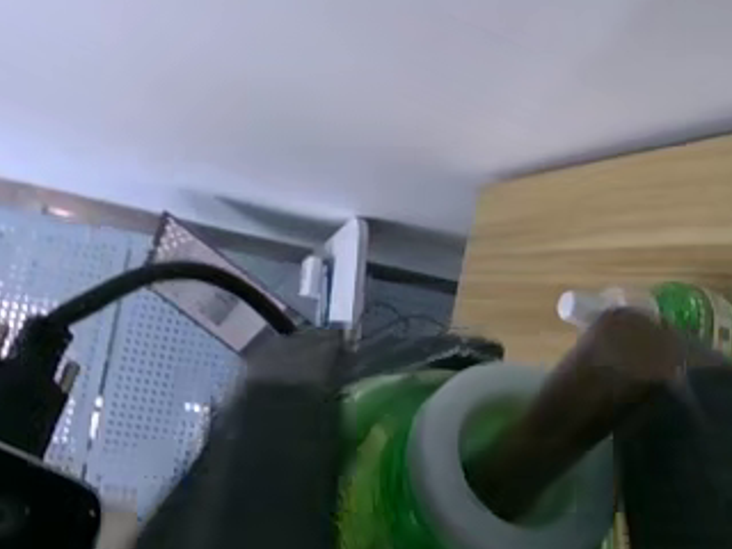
(1) Could you check if the spot at <60, 312> is closer to the camera than 100 millimetres?
Solution: No.
(2) which one is more distant the spot at <563, 538> or the spot at <28, 58>
Solution: The spot at <28, 58>.
(3) How far back from the lens is the spot at <165, 97>? A rough figure will do. Say it as you would aloud.
Solution: Six hundred sixty-one millimetres.
